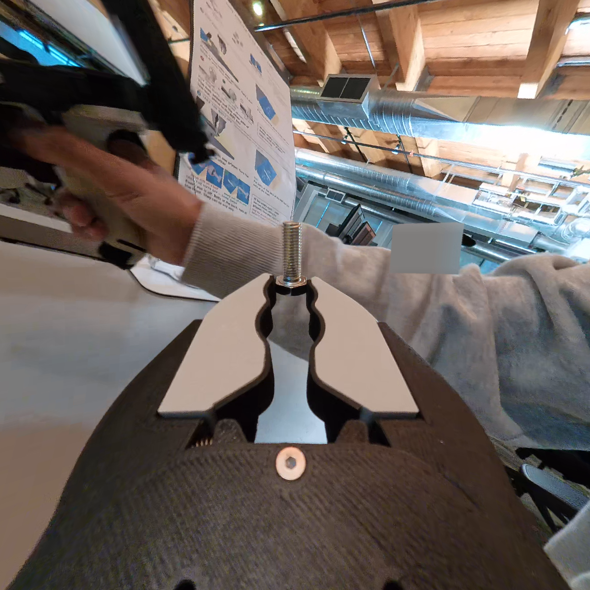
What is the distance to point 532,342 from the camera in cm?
20.3

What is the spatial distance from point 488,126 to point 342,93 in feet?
5.310

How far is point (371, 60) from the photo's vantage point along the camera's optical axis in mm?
3279

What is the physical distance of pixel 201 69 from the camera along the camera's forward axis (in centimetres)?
37.3

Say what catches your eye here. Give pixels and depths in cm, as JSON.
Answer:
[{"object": "illustrated instruction sheet", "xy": [239, 121], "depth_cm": 44.2}, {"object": "silver bolt", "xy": [292, 252], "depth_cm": 12.3}, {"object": "grey sleeve", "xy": [447, 312], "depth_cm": 21.1}]

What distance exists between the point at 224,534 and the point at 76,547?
0.078ft

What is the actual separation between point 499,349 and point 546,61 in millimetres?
3205

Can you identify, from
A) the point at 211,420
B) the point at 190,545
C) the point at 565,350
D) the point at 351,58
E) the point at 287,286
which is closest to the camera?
the point at 190,545

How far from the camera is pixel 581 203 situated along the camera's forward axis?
2.896 metres

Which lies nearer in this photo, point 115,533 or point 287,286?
point 115,533

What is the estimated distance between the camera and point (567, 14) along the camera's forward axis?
1.795 metres

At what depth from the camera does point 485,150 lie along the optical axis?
3756mm

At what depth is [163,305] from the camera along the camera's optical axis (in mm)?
380

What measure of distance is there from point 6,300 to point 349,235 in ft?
4.419

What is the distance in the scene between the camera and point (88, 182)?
6.74 inches

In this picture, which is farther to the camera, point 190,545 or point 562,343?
point 562,343

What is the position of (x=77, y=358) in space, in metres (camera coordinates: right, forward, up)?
(-0.191, 0.218, -0.056)

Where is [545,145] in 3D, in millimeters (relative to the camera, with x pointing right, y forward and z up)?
(2143, 2114, 1277)
